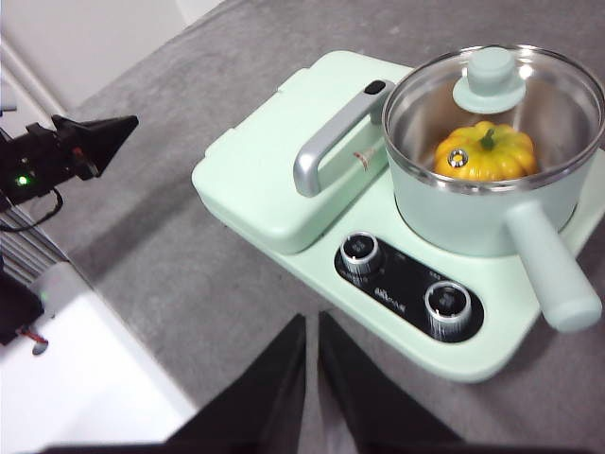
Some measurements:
Say which is more distant from the camera: the spot at pixel 442,35 or the white strip @ 85,378.

The spot at pixel 442,35, by depth.

If I'm looking through this camera, how far away is the pumpkin @ 485,157?

Somewhere near 345 millimetres.

How far from the camera would you say the small steamer @ 473,213 is?

Depth: 308 millimetres.

